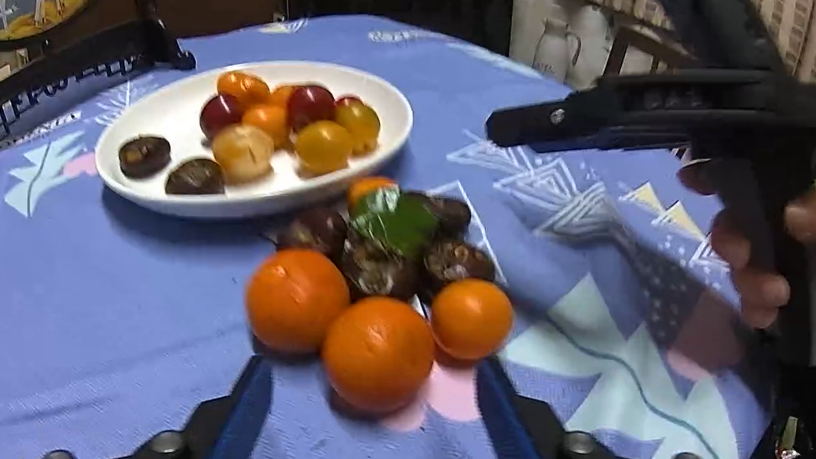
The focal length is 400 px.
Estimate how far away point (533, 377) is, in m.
0.174
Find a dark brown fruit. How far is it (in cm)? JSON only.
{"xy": [144, 157], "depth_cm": 25.5}
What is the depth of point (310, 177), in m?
0.274
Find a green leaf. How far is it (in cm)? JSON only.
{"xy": [398, 222], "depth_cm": 20.3}
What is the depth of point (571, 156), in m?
0.330
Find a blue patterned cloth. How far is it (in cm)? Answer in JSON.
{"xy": [32, 322], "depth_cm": 17.5}
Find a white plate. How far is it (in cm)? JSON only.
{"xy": [169, 113], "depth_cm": 32.9}
